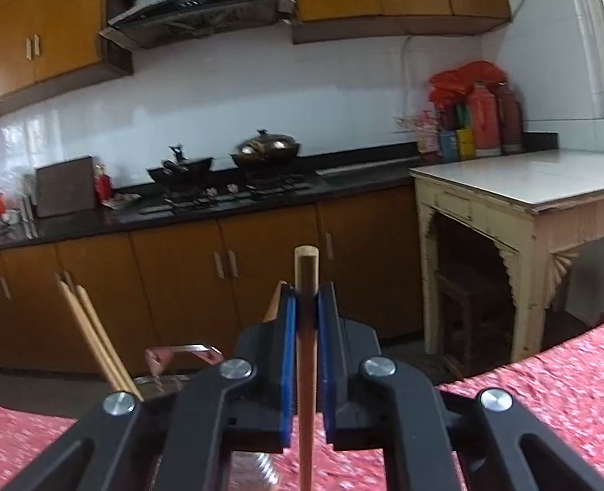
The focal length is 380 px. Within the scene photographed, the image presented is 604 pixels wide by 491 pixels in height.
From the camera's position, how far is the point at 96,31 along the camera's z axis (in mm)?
1329

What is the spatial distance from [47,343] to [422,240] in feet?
5.90

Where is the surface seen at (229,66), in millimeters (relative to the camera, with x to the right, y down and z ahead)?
(-381, -912, 1769)

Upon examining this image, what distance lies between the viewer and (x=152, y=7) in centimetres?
125.2

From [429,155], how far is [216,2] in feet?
4.25

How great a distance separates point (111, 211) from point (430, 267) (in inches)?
57.20

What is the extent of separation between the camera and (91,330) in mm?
354

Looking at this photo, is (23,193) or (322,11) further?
(23,193)

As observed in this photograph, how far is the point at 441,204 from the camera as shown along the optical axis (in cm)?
114.6

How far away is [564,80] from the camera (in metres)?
1.26

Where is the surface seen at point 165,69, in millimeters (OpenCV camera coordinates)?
(-726, -910, 1743)

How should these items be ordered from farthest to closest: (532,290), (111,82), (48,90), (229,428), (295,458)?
(111,82), (48,90), (532,290), (295,458), (229,428)

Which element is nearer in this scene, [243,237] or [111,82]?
[243,237]

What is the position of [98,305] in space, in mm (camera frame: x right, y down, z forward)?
(-880, 281, 1467)

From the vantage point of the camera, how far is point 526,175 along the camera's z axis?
3.051 ft

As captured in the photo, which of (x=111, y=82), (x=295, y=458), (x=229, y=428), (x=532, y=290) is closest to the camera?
(x=229, y=428)

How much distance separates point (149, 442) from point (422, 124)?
6.554 ft

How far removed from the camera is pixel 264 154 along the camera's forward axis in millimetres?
1544

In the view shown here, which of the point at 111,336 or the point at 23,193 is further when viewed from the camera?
the point at 23,193

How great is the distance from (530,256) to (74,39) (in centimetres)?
192.2

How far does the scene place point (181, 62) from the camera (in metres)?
1.74

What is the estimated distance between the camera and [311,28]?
1.52 m

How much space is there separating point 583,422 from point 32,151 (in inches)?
100.31
